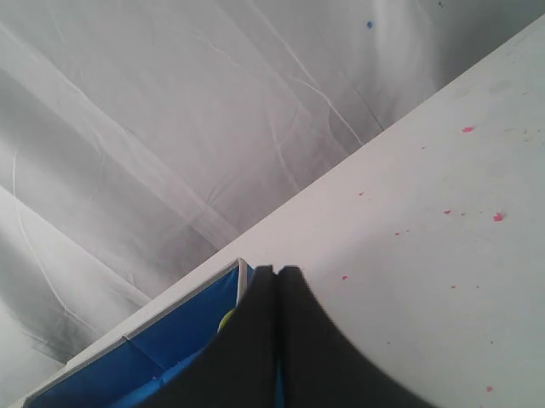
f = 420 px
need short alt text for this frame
Tilted wrist-cam view of a white, pink-spotted tabletop
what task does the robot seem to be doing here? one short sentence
It's probably picking something out of a container or placing something in it.
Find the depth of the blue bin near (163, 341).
510 millimetres
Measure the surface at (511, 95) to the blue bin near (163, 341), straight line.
529 millimetres
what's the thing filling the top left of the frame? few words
wrinkled pale sheet or curtain
